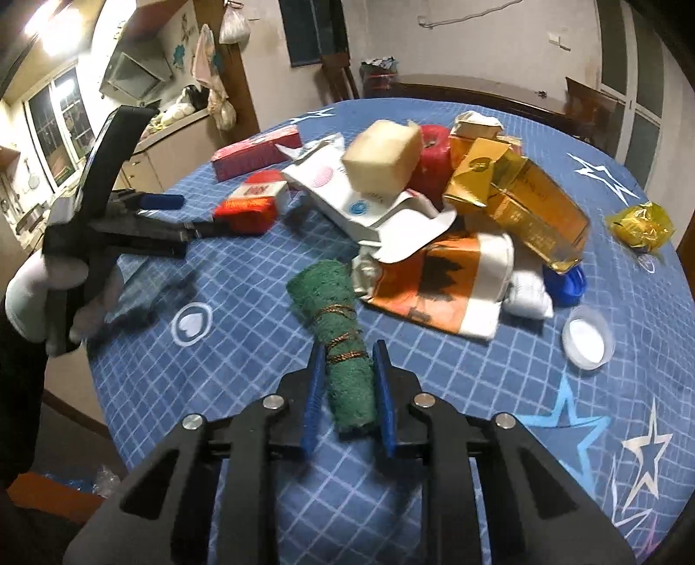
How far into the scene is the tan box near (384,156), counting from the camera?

around 13.1 centimetres

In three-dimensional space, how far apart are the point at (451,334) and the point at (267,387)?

around 10.3 centimetres

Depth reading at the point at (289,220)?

around 22.5 centimetres

